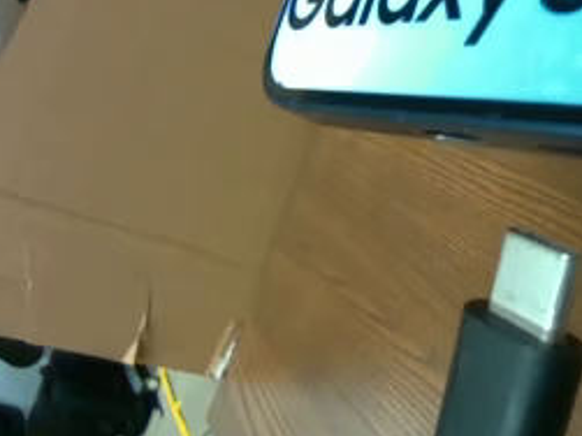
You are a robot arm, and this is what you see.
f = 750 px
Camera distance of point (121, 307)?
about 902 millimeters

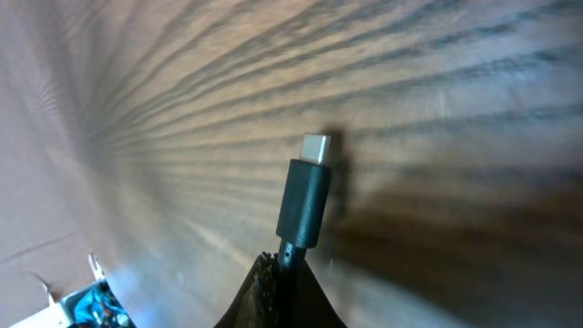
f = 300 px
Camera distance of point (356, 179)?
about 80 millimeters

